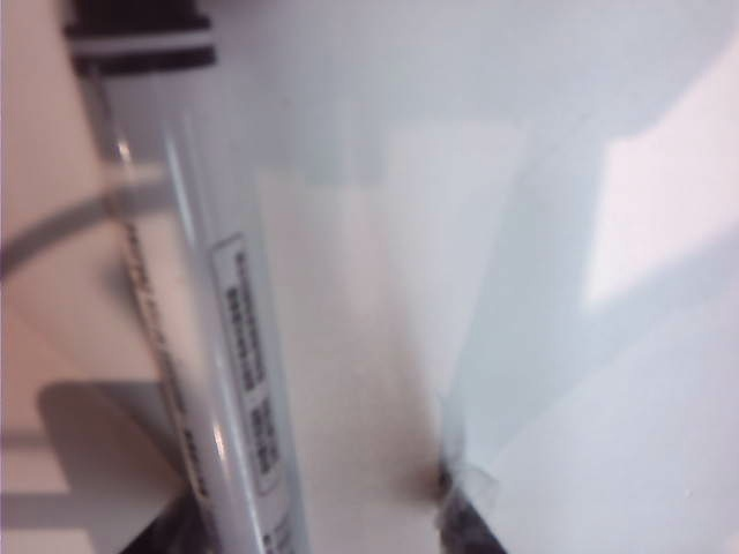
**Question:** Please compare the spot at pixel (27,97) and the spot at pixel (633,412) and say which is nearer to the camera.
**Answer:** The spot at pixel (27,97).

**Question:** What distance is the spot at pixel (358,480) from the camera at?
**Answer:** It's roughly 10.1 cm from the lens.

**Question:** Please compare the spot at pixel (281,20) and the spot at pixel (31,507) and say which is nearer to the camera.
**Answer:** The spot at pixel (281,20) is closer.

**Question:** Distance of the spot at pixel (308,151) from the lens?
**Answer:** Roughly 7.1 cm from the viewpoint.

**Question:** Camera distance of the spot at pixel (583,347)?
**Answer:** I'd estimate 8.7 cm.

